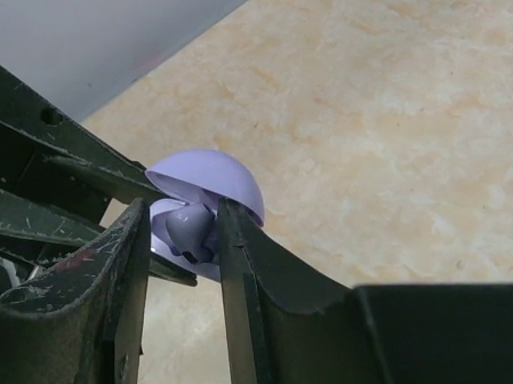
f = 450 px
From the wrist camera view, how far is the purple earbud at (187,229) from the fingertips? 0.7 cm.
